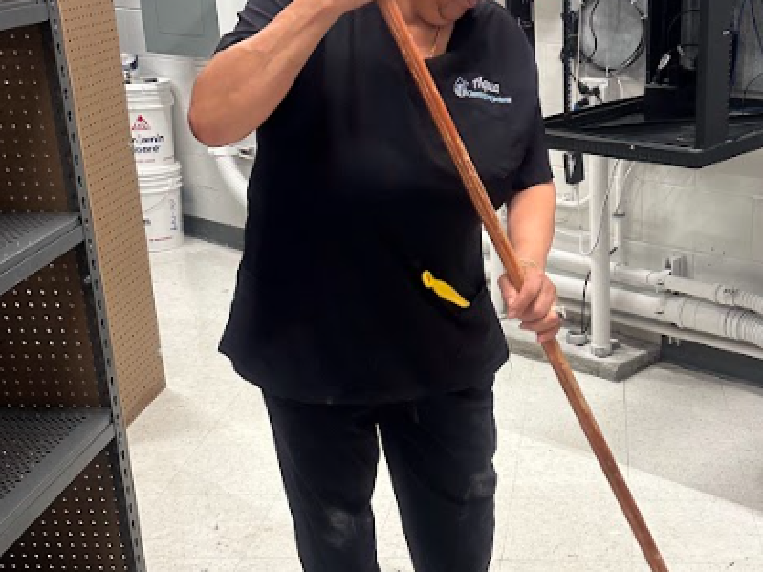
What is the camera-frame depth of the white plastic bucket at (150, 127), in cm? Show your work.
Edge pixels: (147, 78), (158, 164)
Real size parallel to the image plane ≈ 35.7 cm
Apparent size = sqrt((158 - 147)^2 + (164 - 78)^2) = 87 px
Focal length ≈ 1130 px
Depth = focal length * real size / apparent size = 1130 * 35.7 / 87 = 463.7 cm
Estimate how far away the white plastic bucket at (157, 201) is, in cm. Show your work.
Edge pixels: (156, 163), (165, 250)
Real size parallel to the image plane ≈ 36.8 cm
Apparent size = sqrt((165 - 156)^2 + (250 - 163)^2) = 87 px
Depth = focal length * real size / apparent size = 1130 * 36.8 / 87 = 478.0 cm
